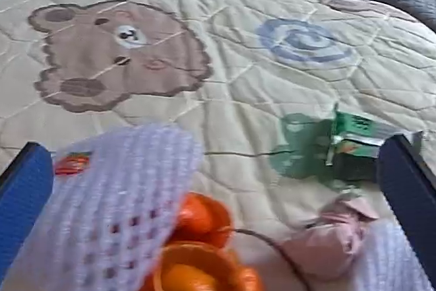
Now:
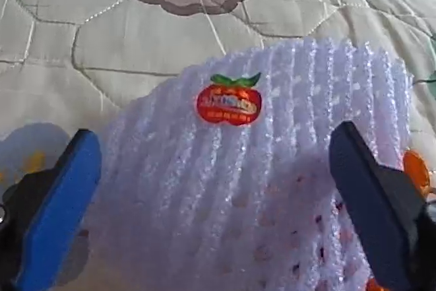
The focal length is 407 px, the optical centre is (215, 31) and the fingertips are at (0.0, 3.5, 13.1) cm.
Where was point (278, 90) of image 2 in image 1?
[103, 158]
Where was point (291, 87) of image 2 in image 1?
[109, 154]
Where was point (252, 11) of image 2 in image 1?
[128, 108]
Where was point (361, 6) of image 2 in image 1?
[222, 100]
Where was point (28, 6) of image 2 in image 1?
out of view
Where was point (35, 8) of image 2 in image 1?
out of view
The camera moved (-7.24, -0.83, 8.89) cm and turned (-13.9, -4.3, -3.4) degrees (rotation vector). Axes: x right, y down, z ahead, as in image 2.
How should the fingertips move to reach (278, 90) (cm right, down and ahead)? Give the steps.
In image 1: (103, 158)
Lens distortion: too large to triangulate
Depth by eye ≈ 13.6 cm
Right of the camera = (x - centre x) × depth / focal length = (278 - 215) × 13.6 / 407 = 2.1 cm
Down from the camera = (y - centre y) × depth / focal length = (90 - 31) × 13.6 / 407 = 2.0 cm
Offset = (right, down, depth) - fingertips = (2.1, 2.0, 13.6) - (0.0, 3.5, 13.1) = (2.1, -1.5, 0.5) cm
Would closing now pinch that exact spot? maybe
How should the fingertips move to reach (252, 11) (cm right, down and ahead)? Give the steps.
In image 1: (128, 108)
Lens distortion: small
Corrected for the turn = (128, 108) rotated by (13.9, 4.3, 3.4) degrees = (159, 4)
Shift in x = 159 - 252 = -93 px
Pixels from centre = 159 - 215 = -56 px
Depth = (focal length × move right - pixels from centre × move ahead) / shift = (407 × (-7.24) - (-56) × 8.89) / (-93) = (-2946.68 - (-497.84)) / (-93) = -2448.84 / (-93) = 26.3 cm
Right of the camera = (x - centre x) × depth / focal length = (252 - 215) × 26.3 / 407 = 2.4 cm
Down from the camera = (y - centre y) × depth / focal length = (11 - 31) × 26.3 / 407 = -1.3 cm
Offset = (right, down, depth) - fingertips = (2.4, -1.3, 26.3) - (0.0, 3.5, 13.1) = (2.4, -4.8, 13.2) cm
Would closing now pinch that exact spot? no
